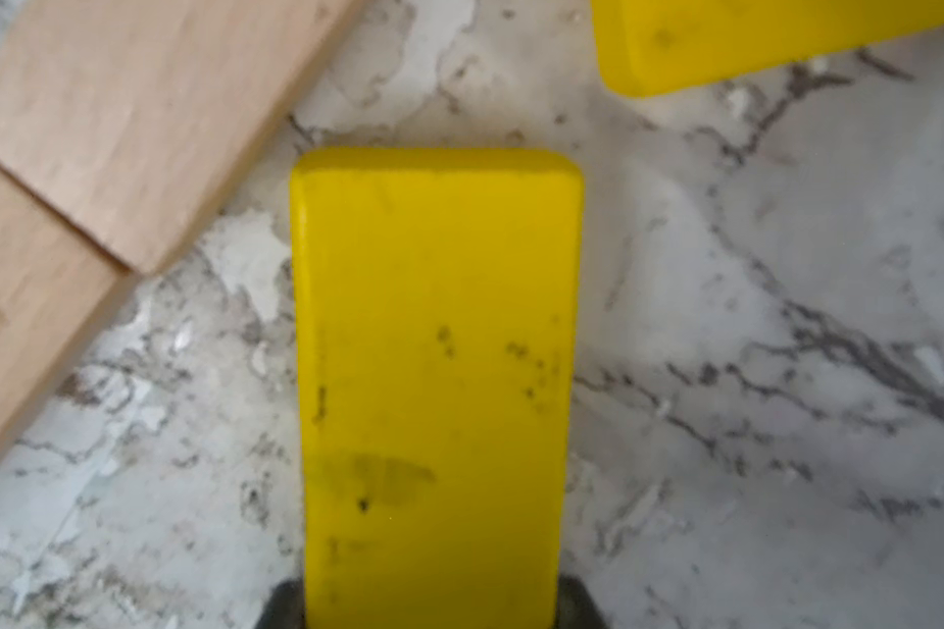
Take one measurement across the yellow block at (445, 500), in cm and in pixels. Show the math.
Physical span ≈ 2.8 cm
Endpoints: (305, 500), (560, 500)
Span in pixels = 560 − 305 = 255 px
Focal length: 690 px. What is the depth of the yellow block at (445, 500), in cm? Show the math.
Distance from the camera = focal length × physical span / span in pixels = 690 × 2.8 / 255 = 7.6 cm
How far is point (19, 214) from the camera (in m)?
0.071
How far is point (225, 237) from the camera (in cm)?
8.6
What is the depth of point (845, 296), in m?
0.085
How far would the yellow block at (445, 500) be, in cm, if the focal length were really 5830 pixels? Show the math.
Distance from the camera = focal length × physical span / span in pixels = 5830 × 2.8 / 255 = 64.0 cm
